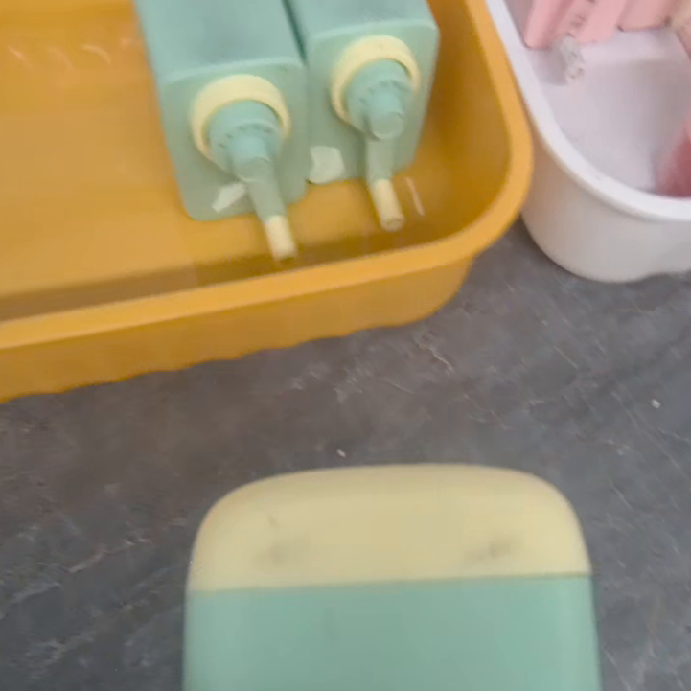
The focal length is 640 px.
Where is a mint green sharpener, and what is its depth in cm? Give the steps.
Location: (366, 26)
Endpoints: (309, 79), (436, 60)
Apparent size = √((436 − 309)² + (79 − 60)²) = 128 px
Actual size ≈ 5.0 cm
Distance = focal length × actual size / apparent size = 640 × 5.0 / 128 = 25.0 cm
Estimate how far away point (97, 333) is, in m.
0.195
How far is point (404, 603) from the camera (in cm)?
8.0
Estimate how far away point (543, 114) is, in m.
0.237
